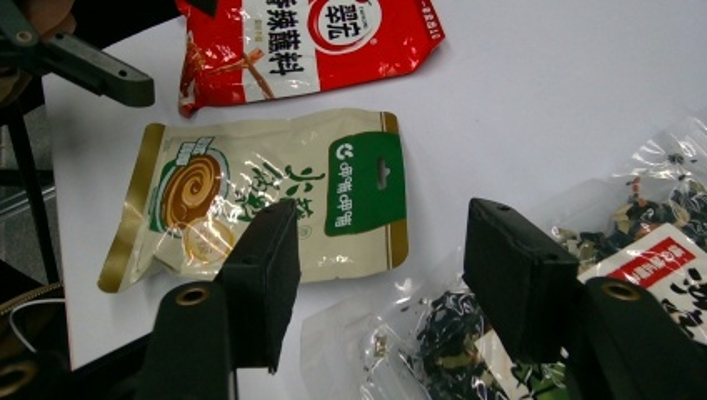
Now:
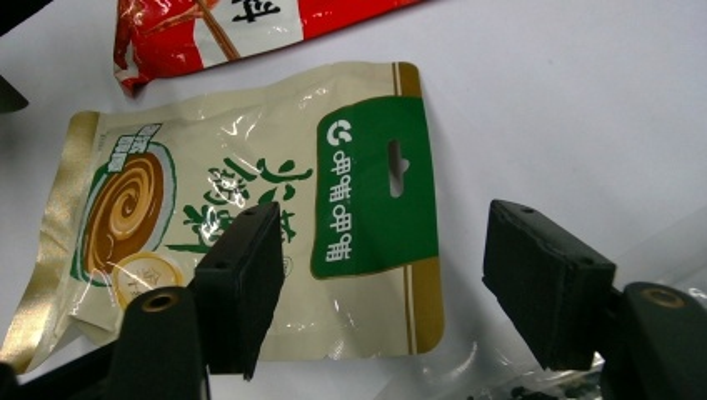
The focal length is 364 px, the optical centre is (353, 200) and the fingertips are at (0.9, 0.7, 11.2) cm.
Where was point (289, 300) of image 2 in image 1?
[311, 249]
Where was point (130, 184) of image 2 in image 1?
[196, 173]
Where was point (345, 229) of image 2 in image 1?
[348, 208]
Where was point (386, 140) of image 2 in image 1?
[375, 157]
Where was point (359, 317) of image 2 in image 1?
[356, 256]
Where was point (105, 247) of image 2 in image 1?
[180, 212]
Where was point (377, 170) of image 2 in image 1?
[369, 174]
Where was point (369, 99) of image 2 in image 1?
[364, 132]
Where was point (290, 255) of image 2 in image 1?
[309, 224]
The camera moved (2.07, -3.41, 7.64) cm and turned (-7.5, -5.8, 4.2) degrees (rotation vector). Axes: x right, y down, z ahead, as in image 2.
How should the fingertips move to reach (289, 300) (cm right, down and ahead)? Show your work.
Match in image 1: (311, 249)
Lens distortion: small
Without the rotation = (311, 249) rotated by (7.5, 5.8, -4.2) degrees = (350, 202)
Disparity in y = 202 − 300 = -98 px
Pixels from centre = 202 − 200 = 2 px
Depth = (focal length × move down − pixels from centre × move ahead) ÷ disparity = (364 × (-3.41) − 2 × 7.64) ÷ (-98) = (-1241.24 − 15.28) ÷ (-98) = -1256.52 ÷ (-98) = 12.8 cm
Right of the camera = (x − centre x) × depth ÷ focal length = (289 − 353) × 12.8 ÷ 364 = -2.3 cm
Down from the camera = (y − centre y) × depth ÷ focal length = (300 − 200) × 12.8 ÷ 364 = 3.5 cm
Offset = (right, down, depth) − fingertips = (-2.3, 3.5, 12.8) − (0.9, 0.7, 11.2) = (-3.2, 2.8, 1.6) cm
Would closing now pinch that exact spot? no
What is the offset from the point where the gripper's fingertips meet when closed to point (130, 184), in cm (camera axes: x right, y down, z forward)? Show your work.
Match in image 1: (196, 173)
Lens distortion: small
Without the rotation = (196, 173) rotated by (7.5, 5.8, -4.2) degrees = (233, 136)
Disparity in x = 233 − 130 = 103 px
Pixels from centre = 233 − 353 = -120 px
Depth = (focal length × move right − pixels from centre × move ahead) ÷ disparity = (364 × 2.07 − (-120) × 7.64) ÷ 103 = (753.48 − (-916.8)) ÷ 103 = 1670.28 ÷ 103 = 16.2 cm
Right of the camera = (x − centre x) × depth ÷ focal length = (130 − 353) × 16.2 ÷ 364 = -9.9 cm
Down from the camera = (y − centre y) × depth ÷ focal length = (184 − 200) × 16.2 ÷ 364 = -0.7 cm
Offset = (right, down, depth) − fingertips = (-9.9, -0.7, 16.2) − (0.9, 0.7, 11.2) = (-10.8, -1.4, 5.0) cm
Would closing now pinch that exact spot? no
